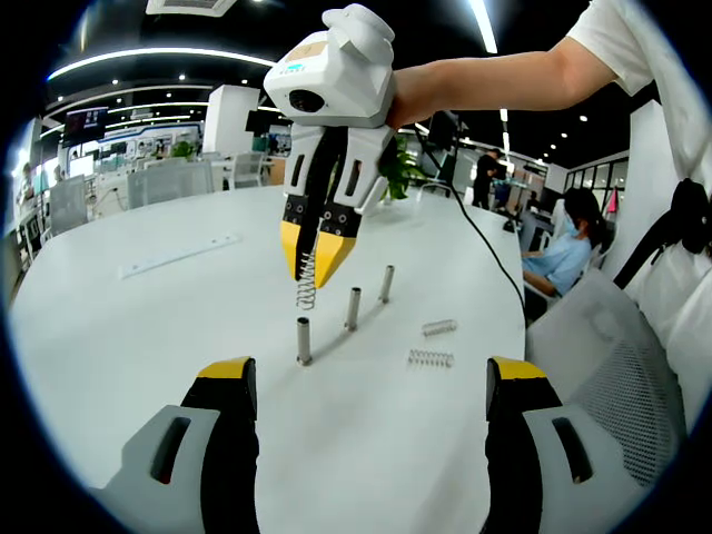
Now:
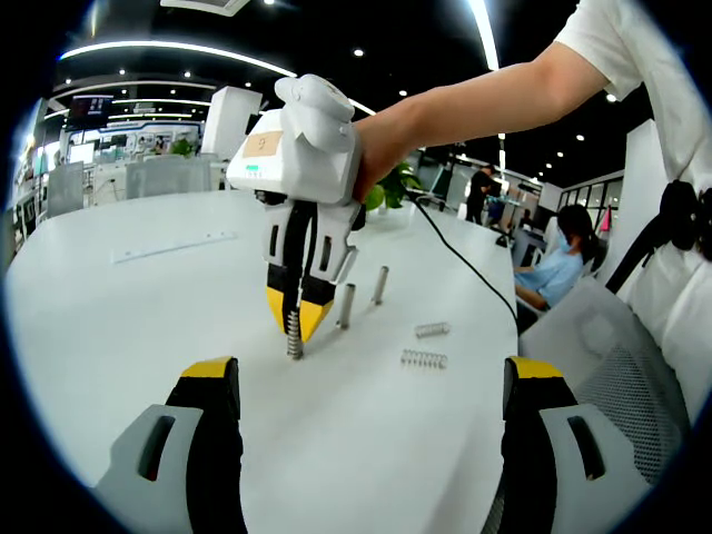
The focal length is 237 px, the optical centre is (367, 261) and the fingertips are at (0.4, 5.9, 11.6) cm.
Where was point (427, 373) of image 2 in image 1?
[433, 373]
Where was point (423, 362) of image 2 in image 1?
[430, 361]
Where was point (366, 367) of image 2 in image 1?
[374, 369]
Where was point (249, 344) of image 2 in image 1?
[260, 353]
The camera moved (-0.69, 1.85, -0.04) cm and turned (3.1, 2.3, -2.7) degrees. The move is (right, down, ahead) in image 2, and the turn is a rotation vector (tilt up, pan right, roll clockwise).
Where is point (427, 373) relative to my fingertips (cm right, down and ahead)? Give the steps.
Same point in image 1: (433, 373)
Lens distortion: too large to triangulate
Depth ≈ 23.5 cm
Right of the camera ≈ 6.6 cm
Down from the camera ≈ 12.4 cm
From the fingertips = (right, down, depth) - fingertips = (6.6, 12.4, 23.5) - (0.4, 5.9, 11.6) = (6.2, 6.5, 11.9) cm
Would the fingertips close on that exact spot? no
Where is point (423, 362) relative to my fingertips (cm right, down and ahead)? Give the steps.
Same point in image 1: (430, 361)
Lens distortion: too large to triangulate
Depth ≈ 25.0 cm
Right of the camera ≈ 6.5 cm
Down from the camera ≈ 11.6 cm
From the fingertips = (right, down, depth) - fingertips = (6.5, 11.6, 25.0) - (0.4, 5.9, 11.6) = (6.1, 5.7, 13.4) cm
Would the fingertips close on that exact spot? no
